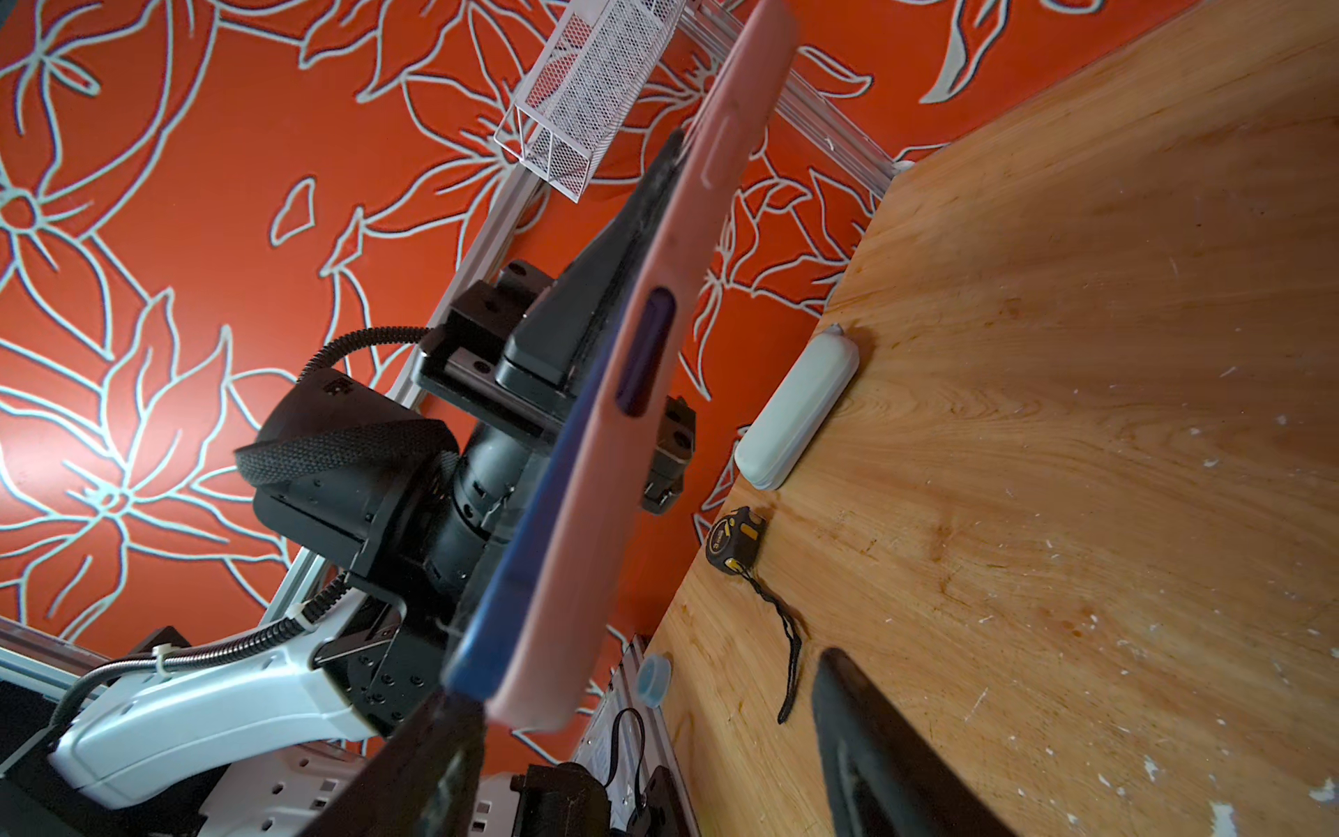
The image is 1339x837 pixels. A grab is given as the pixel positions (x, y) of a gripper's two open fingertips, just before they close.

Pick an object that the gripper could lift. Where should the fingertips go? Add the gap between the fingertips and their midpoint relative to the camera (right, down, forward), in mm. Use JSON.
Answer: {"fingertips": [[719, 575], [761, 548]], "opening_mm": 75, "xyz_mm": [92, 158, 516]}

